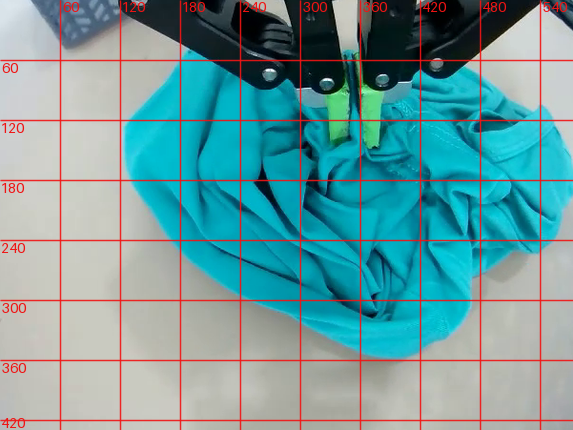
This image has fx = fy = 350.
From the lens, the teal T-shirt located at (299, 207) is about 13.2 cm away.
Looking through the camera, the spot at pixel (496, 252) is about 14.3 cm away.
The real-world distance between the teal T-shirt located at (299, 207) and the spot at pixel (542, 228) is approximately 11.1 cm.
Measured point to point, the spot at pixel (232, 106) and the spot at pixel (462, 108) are 11.0 cm apart.
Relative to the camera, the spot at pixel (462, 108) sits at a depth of 14.8 cm.
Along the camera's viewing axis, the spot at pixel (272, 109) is 15.1 cm out.
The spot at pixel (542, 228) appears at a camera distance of 12.6 cm.
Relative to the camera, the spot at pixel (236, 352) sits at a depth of 13.4 cm.
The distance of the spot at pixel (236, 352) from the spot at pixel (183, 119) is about 10.8 cm.
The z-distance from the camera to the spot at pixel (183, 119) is 15.5 cm.
